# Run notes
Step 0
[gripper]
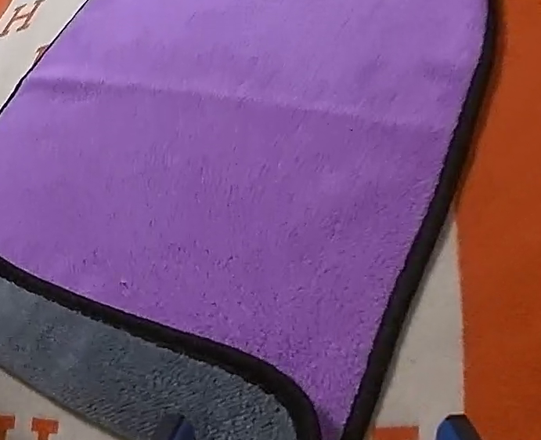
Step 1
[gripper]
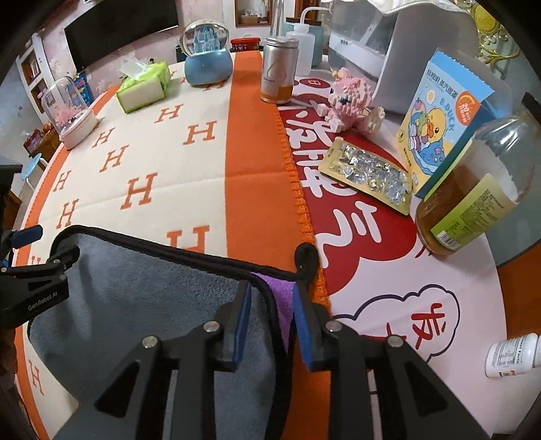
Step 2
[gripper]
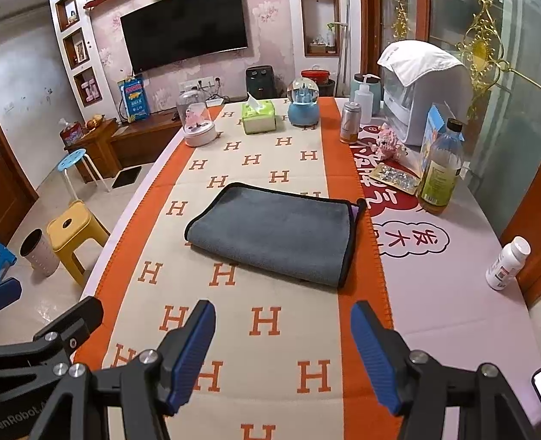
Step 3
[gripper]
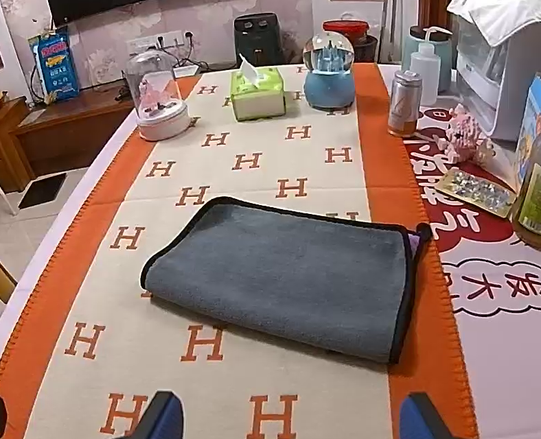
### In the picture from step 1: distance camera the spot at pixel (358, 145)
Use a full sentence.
The photo places the spot at pixel (358, 145) at a depth of 246mm.

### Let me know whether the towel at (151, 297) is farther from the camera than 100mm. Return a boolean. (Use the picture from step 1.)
True

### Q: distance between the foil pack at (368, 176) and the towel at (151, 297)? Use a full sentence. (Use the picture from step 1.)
The vector from the foil pack at (368, 176) to the towel at (151, 297) has a length of 247mm.

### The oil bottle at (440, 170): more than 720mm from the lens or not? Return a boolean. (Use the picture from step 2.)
False

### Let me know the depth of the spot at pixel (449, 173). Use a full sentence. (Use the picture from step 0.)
Along the camera's viewing axis, the spot at pixel (449, 173) is 184mm out.

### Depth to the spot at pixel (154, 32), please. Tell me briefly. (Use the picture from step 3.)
The depth at the spot at pixel (154, 32) is 2179mm.

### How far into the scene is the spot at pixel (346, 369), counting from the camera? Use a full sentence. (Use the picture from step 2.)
The distance between the lens and the spot at pixel (346, 369) is 297mm.

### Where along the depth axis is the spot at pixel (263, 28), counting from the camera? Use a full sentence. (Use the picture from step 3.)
The camera is separated from the spot at pixel (263, 28) by 1906mm.

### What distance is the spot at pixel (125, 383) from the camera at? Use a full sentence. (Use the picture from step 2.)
The z-distance from the camera to the spot at pixel (125, 383) is 60mm.

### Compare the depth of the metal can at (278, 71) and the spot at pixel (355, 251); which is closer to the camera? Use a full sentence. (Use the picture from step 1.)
Of the metal can at (278, 71) and the spot at pixel (355, 251), the lower depth value goes to the spot at pixel (355, 251).

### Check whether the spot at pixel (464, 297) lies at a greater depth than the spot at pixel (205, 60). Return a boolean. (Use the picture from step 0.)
False

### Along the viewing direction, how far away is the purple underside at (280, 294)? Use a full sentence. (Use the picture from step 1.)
The distance between the lens and the purple underside at (280, 294) is 148mm.

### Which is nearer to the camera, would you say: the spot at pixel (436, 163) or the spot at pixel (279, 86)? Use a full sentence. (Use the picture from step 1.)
Looking at the spot at pixel (436, 163) and the spot at pixel (279, 86), the camera sits closer to the spot at pixel (436, 163).

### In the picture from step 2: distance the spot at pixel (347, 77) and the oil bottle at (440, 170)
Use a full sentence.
A straight line from the spot at pixel (347, 77) to the oil bottle at (440, 170) would be 1751mm long.

